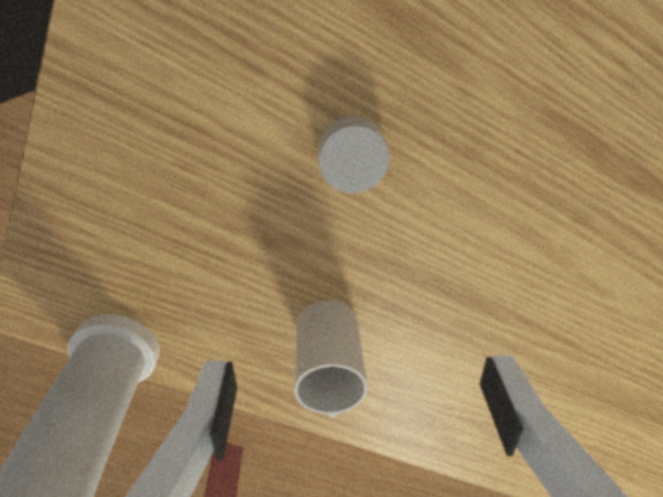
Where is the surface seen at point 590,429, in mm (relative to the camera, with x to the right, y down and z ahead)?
(350, 245, 590)

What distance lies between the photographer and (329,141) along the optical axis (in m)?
0.336

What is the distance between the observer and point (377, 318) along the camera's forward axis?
0.470m

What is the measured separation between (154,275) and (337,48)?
273 mm

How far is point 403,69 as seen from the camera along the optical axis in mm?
337

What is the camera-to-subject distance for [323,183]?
0.384 m

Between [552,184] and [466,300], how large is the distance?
0.143 m

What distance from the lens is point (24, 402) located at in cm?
185.5

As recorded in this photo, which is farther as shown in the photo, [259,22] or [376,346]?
[376,346]

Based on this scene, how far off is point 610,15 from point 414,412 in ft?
1.507

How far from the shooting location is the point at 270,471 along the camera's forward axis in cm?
220.2

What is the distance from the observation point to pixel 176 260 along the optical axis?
0.418 meters

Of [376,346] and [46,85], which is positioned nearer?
[46,85]

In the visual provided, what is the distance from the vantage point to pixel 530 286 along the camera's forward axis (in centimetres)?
45.6

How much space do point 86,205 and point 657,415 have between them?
72.8 cm

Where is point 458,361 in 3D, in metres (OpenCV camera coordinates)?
(0.149, 0.134, 0.510)
